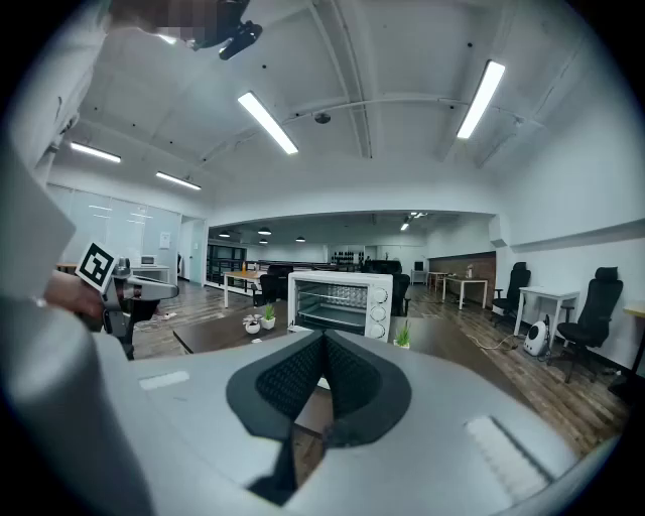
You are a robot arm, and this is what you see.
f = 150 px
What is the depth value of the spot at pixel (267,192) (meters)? Around 3.601 m
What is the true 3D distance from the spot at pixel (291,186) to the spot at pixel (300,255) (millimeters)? Around 2100 mm
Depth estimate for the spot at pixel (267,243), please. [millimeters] Around 5035 mm
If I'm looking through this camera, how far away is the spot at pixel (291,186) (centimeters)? Around 337.1 cm
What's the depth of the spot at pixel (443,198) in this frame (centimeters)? Around 229.9 cm
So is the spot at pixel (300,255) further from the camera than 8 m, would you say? No
